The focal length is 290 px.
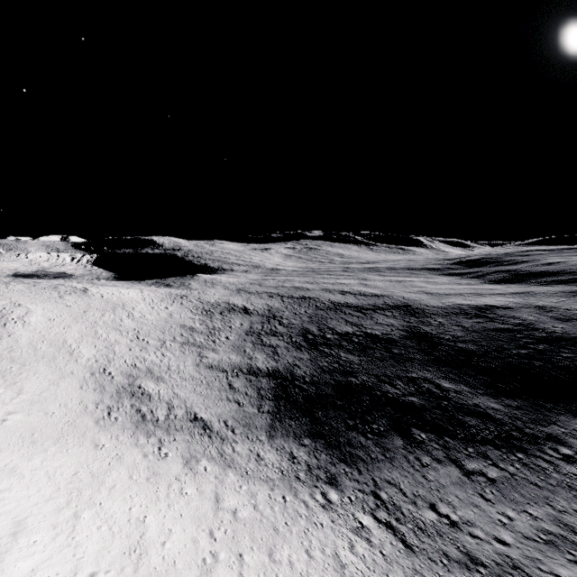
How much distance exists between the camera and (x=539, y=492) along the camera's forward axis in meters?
23.9

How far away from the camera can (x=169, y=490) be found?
2472 cm

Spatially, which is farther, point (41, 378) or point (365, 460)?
point (41, 378)

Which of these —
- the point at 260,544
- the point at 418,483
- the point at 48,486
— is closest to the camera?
the point at 260,544

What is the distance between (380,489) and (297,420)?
42.8 feet

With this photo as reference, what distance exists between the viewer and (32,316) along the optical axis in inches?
1759

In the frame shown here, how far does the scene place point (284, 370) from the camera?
4800 cm

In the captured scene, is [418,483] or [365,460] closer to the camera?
[418,483]

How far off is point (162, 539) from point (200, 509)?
3951 mm

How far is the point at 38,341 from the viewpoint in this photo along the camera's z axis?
40188mm

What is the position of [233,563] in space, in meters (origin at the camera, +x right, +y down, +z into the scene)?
(-3.58, 17.77, 18.61)

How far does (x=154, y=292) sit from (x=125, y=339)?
31891 mm

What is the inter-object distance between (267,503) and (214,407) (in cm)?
1573

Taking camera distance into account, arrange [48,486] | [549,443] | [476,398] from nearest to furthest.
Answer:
[48,486], [549,443], [476,398]

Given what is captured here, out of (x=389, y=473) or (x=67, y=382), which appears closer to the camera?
(x=389, y=473)

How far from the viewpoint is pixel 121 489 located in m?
23.7

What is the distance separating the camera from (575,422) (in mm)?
31516

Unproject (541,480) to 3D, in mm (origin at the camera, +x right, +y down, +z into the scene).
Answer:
(21941, 16701, 25031)

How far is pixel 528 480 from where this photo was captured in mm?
25281

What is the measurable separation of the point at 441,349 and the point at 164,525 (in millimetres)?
47397

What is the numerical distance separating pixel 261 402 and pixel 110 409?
18461 mm

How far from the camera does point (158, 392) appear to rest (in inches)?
1516

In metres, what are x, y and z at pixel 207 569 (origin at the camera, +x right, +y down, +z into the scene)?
(-5.00, 17.40, 17.88)
